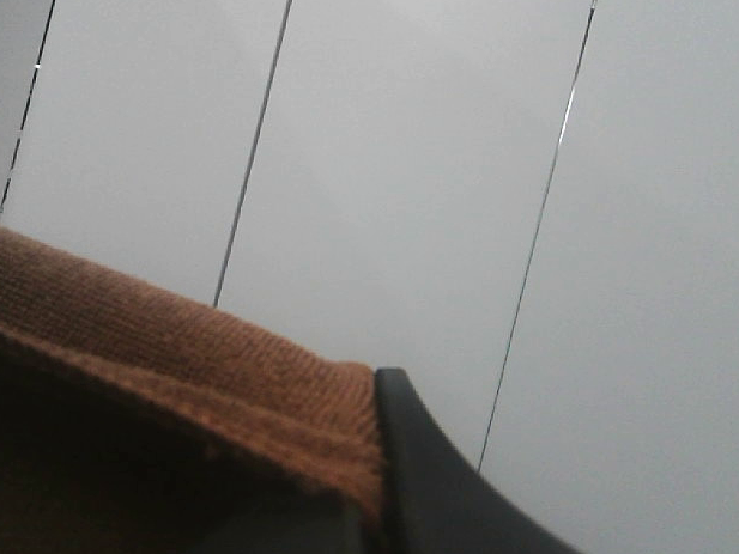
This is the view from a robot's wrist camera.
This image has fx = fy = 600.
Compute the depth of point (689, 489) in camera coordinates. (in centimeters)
about 71.0 cm
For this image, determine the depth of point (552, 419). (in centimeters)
about 72.1 cm
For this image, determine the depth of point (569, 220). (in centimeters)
about 71.9 cm
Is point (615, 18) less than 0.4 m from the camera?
no
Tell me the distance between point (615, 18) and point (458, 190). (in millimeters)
about 277 mm
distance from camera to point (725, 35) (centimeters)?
about 70.8 cm
